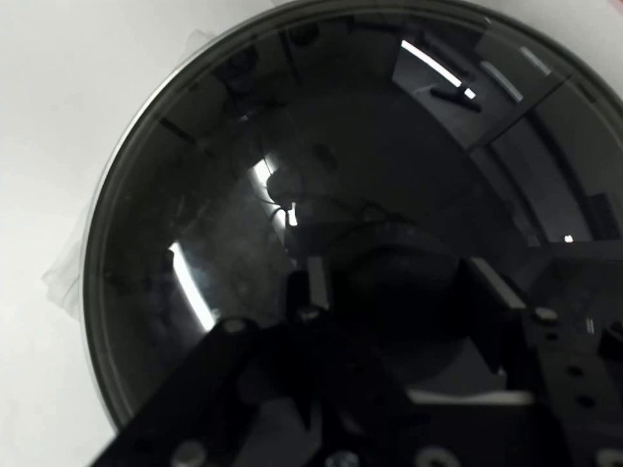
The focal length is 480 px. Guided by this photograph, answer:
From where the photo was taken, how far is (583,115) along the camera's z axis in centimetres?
20.9

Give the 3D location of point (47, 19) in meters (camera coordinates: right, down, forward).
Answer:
(-0.171, -0.138, 0.307)

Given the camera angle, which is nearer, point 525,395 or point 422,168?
point 525,395

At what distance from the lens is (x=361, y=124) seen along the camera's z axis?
0.26 metres

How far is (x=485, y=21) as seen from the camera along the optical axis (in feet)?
0.65

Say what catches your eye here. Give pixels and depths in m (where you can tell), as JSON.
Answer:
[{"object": "lid", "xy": [344, 143]}, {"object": "dark knob", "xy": [390, 259], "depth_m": 0.158}]

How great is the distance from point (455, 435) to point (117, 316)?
0.17m

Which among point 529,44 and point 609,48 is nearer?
point 529,44

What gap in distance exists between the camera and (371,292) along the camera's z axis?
15.5cm

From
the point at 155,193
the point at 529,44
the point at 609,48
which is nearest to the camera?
the point at 529,44

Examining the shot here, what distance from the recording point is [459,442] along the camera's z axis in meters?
0.08

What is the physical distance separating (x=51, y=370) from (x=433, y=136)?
284 millimetres

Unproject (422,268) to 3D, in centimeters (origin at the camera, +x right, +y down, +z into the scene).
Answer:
(3.6, 1.2, 15.7)

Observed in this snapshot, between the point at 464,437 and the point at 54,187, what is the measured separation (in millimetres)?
304

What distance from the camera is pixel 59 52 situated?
1.007 feet

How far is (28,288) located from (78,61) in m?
0.15

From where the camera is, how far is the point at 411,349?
0.511ft

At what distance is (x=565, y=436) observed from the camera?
0.255ft
